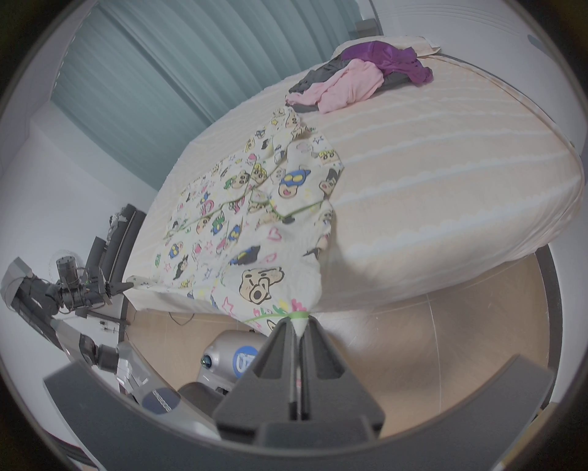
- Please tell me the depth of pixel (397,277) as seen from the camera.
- Roughly 6.9 inches.
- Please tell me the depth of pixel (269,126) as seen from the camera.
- Roughly 16.2 inches.
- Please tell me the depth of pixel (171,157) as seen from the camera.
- Roughly 62.7 inches.
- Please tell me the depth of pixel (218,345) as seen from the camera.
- Roughly 15.0 inches.
